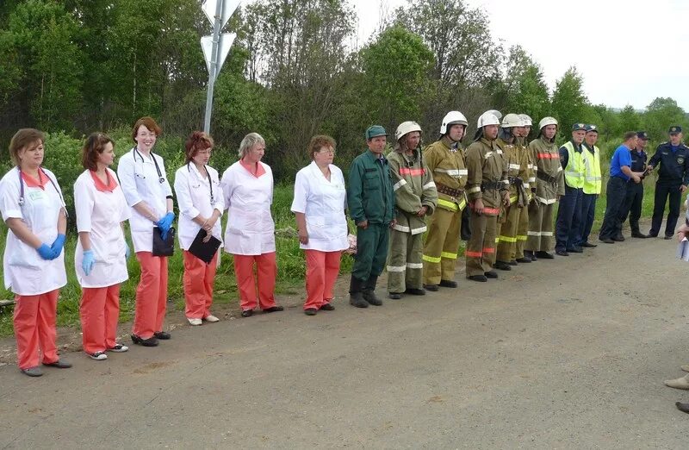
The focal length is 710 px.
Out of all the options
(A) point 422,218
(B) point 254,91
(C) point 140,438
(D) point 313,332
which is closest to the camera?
(C) point 140,438

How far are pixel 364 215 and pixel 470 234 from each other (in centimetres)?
211

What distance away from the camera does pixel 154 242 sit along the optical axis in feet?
22.0

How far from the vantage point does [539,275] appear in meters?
10.1

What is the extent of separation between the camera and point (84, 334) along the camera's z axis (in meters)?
6.23

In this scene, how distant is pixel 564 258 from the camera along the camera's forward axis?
37.7 feet

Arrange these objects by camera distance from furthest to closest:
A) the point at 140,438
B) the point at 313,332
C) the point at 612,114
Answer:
the point at 612,114, the point at 313,332, the point at 140,438

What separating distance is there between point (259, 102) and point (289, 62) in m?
2.41

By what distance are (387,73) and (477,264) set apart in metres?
21.3

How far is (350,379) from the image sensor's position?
5.70 meters

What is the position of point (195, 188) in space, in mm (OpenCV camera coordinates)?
(-1543, -378, 7371)

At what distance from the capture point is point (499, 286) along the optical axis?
939cm

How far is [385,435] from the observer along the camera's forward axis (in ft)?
15.2

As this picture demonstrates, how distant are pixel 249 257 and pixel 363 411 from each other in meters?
3.20

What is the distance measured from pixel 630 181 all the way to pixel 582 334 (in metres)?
7.47

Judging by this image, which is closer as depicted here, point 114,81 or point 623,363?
point 623,363

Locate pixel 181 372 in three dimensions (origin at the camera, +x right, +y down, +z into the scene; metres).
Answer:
(-1.34, 1.21, 5.86)

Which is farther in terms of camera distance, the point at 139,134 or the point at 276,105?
the point at 276,105

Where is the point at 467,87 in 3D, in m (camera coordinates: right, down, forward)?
(7.51, -8.41, 43.72)

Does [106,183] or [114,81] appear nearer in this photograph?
[106,183]

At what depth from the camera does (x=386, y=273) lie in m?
10.2

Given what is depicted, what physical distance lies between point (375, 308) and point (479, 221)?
8.27 ft

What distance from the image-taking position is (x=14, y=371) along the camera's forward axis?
586cm
